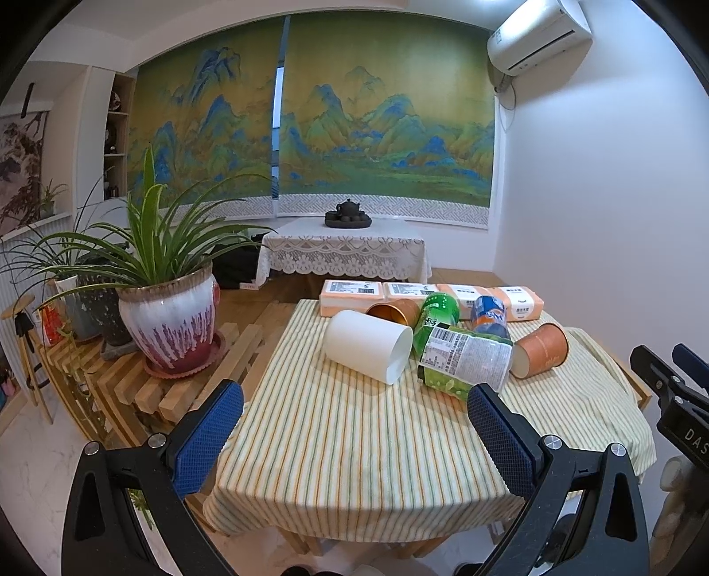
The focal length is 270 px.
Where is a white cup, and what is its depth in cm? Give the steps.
Location: (367, 344)
Edges: (358, 371), (376, 316)
Size in pixels = sqrt((376 - 358)^2 + (371 - 316)^2) = 58 px
Real size ≈ 7.1 cm
Distance = focal length * real size / size in pixels = 270 * 7.1 / 58 = 33.1 cm
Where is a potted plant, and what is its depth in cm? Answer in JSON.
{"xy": [169, 319], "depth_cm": 28.4}
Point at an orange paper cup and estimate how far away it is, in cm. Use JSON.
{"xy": [539, 350], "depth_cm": 31.3}
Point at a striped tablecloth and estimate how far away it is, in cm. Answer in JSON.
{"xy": [355, 443], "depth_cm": 24.9}
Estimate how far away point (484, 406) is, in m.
0.09
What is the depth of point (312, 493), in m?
0.19
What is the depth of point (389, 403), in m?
0.30
